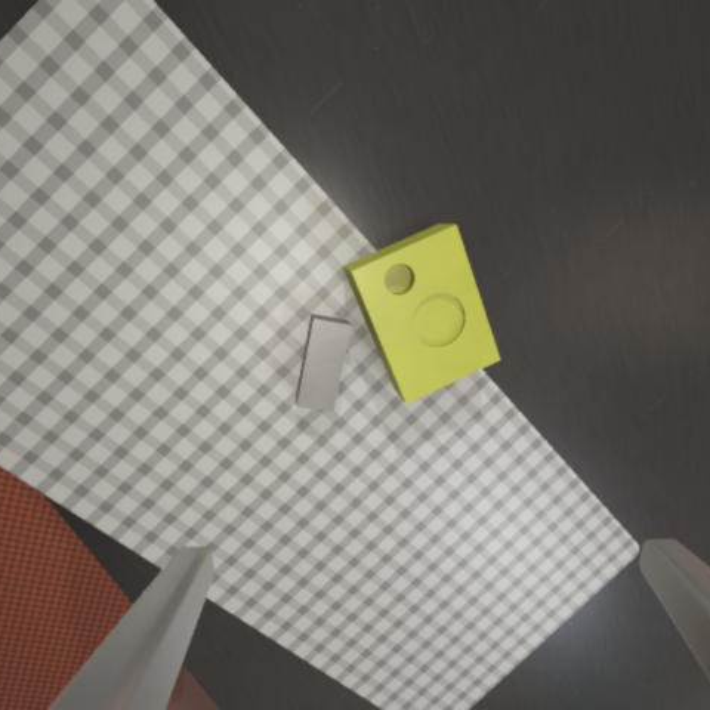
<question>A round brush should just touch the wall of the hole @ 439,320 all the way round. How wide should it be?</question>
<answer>around 1.4 inches</answer>
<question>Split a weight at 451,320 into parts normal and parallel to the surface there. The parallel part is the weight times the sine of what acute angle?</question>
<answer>around 0°</answer>
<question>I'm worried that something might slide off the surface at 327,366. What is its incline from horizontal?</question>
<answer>around 0°</answer>
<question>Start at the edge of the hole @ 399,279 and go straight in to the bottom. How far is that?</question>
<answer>around 0.4 inches</answer>
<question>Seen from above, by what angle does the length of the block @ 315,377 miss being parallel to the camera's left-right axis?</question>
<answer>around 78°</answer>
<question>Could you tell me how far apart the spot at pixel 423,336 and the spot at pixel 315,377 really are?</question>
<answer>around 3.0 inches</answer>
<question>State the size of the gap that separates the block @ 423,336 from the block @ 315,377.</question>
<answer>around 0.4 inches</answer>
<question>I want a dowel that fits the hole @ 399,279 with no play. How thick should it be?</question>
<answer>around 0.8 inches</answer>
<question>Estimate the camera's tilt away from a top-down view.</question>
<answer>around 18°</answer>
